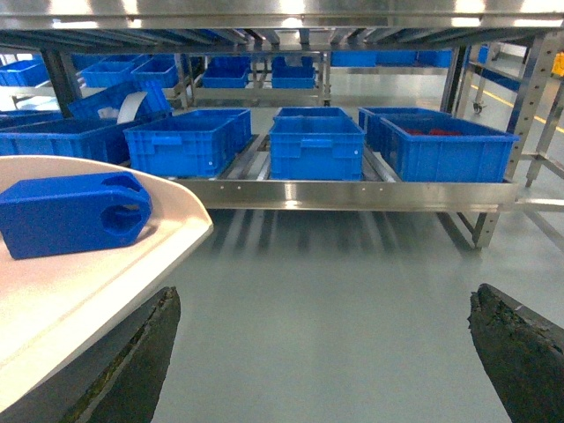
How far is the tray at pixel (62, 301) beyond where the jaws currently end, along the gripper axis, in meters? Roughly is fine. 0.08
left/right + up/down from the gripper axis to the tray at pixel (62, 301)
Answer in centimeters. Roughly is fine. left by 15; down by 8
